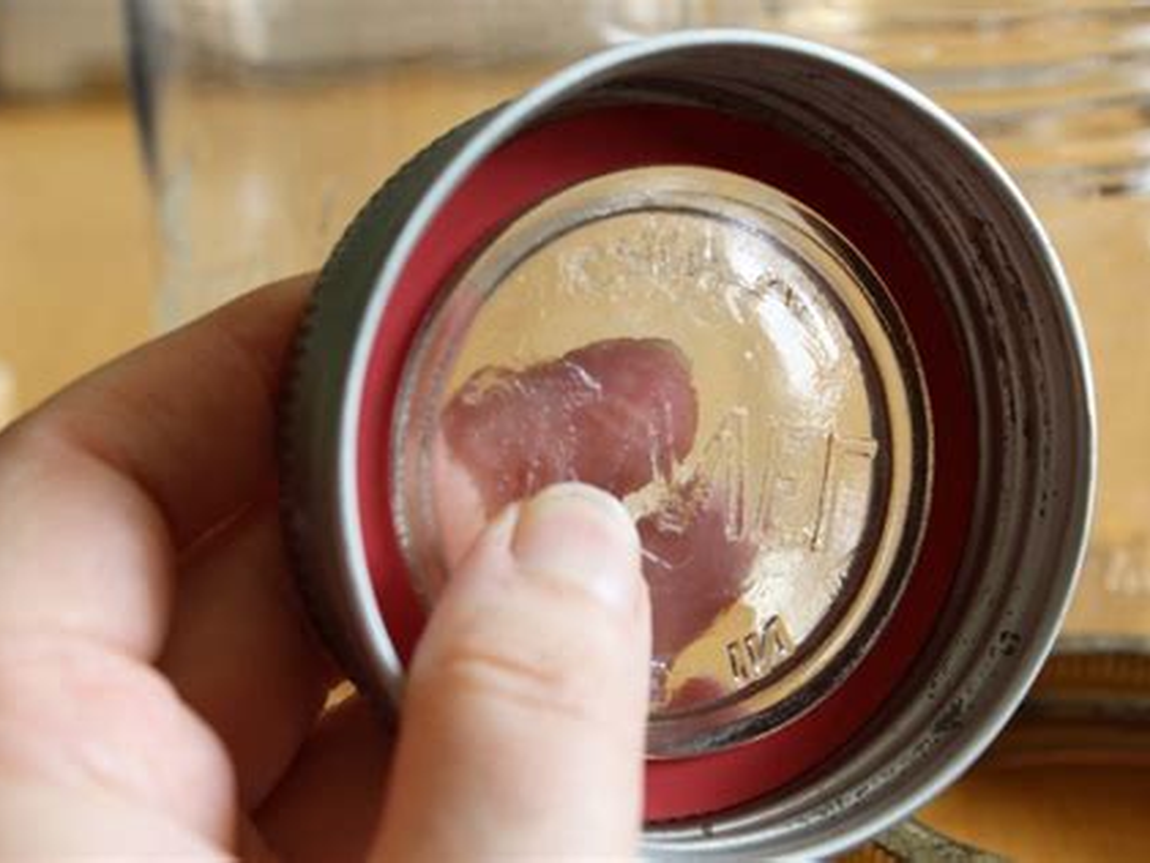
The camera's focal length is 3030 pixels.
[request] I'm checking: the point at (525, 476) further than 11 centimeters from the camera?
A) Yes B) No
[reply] A
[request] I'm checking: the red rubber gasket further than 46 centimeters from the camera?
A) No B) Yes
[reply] A
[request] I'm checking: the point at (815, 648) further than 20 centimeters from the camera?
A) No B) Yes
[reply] B
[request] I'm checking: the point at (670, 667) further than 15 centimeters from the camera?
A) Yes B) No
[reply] A
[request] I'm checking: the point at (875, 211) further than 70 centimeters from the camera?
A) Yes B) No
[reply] B
